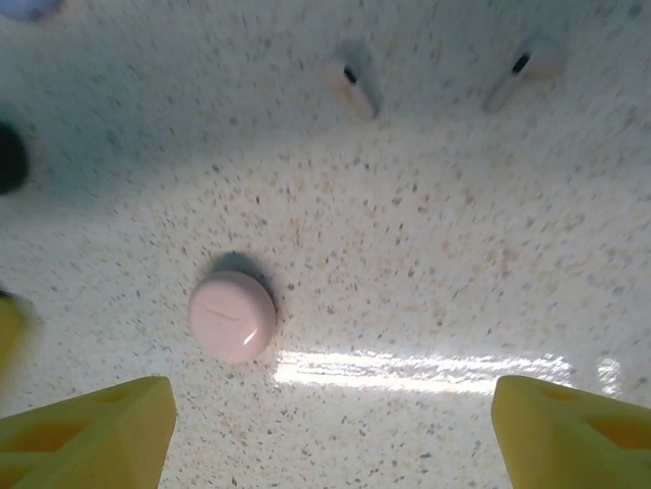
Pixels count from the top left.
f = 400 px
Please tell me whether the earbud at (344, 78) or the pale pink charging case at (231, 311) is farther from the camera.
The pale pink charging case.

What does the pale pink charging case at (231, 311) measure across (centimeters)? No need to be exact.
5 centimeters.

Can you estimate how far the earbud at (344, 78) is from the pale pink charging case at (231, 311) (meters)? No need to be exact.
0.12 meters.

